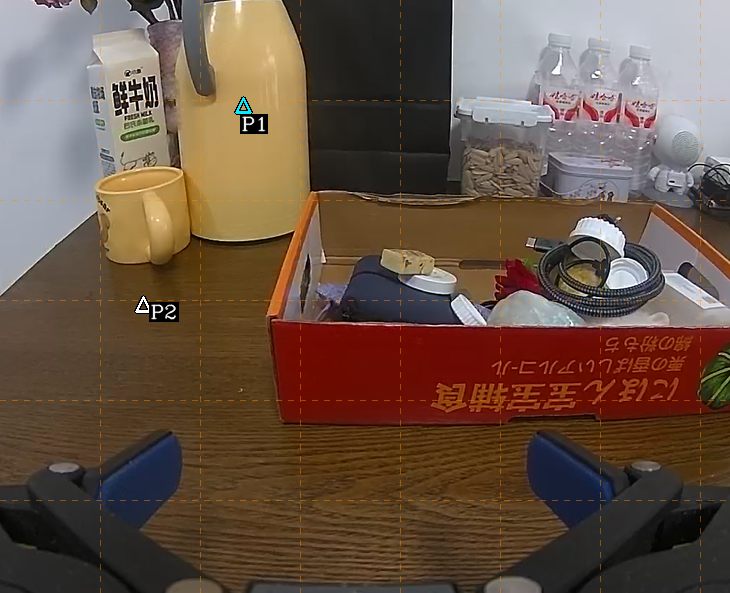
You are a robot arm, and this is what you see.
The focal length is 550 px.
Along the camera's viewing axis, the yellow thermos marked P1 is 0.496 m out.
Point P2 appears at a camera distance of 0.441 m.
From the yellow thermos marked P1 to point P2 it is 0.213 m.
